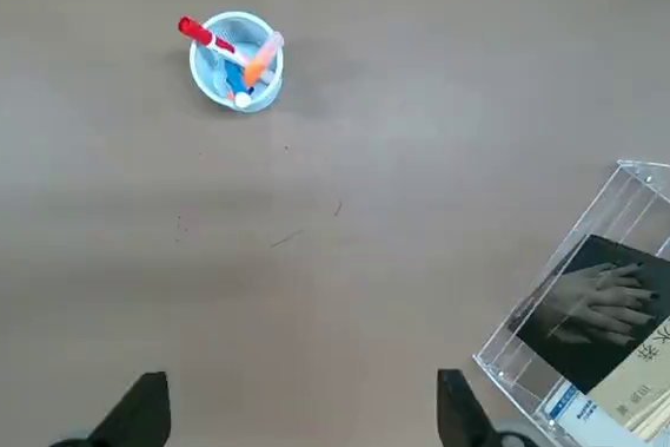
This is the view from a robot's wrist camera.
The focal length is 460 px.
Q1. Check the distance from my fingertips to the book at pixel [617, 320]. Measure in cm.
A1. 44.3

